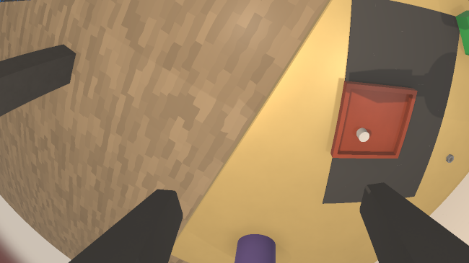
the cap ahead of fingertips along the gripper's axis	24 cm.
hand lateral shift for the mug	2 cm left.
the cap horizontal side vs hand	Right.
Up/down to aim the jaws at the mug (camera frame)	Down.
the point at (446, 45) alignment move from the gripper axis	30 cm right; 6 cm up.
fingertip-to-tray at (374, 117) lateral offset	17 cm right.
the point at (446, 45) approach-axis distance ahead of gripper	25 cm.
hand move to the point at (452, 34)	31 cm right; 8 cm up; 25 cm forward.
